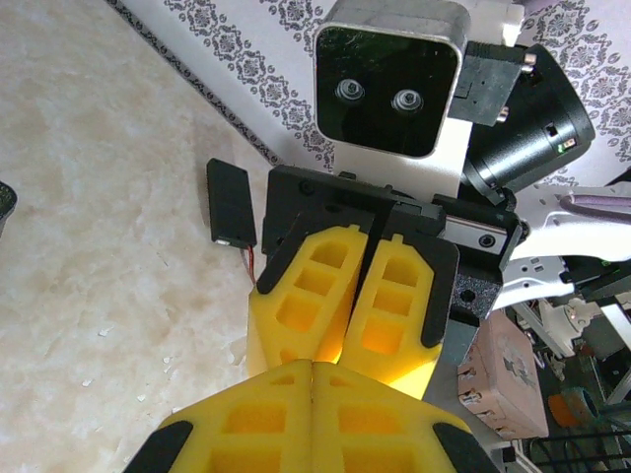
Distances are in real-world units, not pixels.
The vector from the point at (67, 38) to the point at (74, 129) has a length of 0.170 m.
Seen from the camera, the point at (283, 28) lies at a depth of 0.662 m.
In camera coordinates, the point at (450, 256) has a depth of 0.126 m.
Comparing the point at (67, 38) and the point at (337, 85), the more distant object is the point at (67, 38).
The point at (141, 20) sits 0.727 m from the camera.
